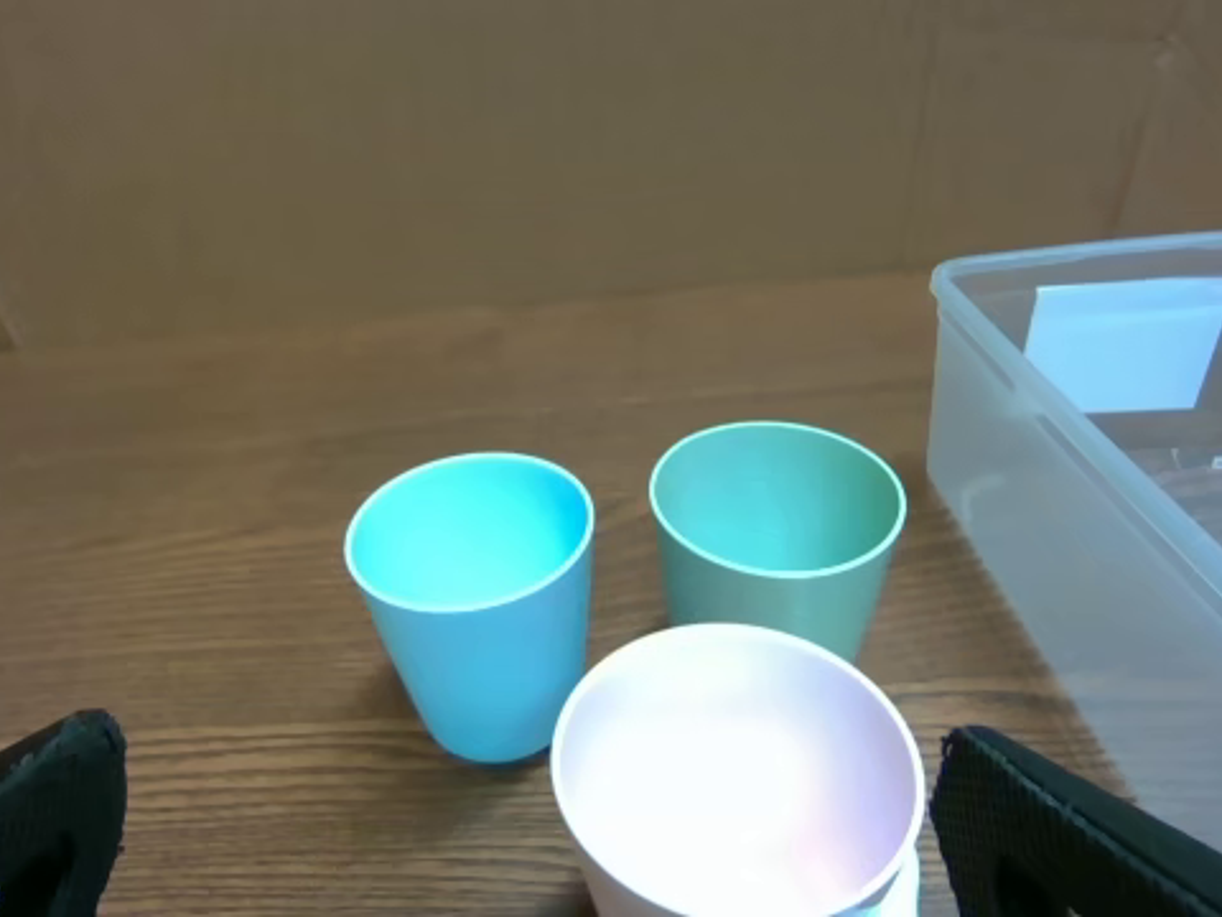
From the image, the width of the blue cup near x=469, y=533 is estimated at 3 in.
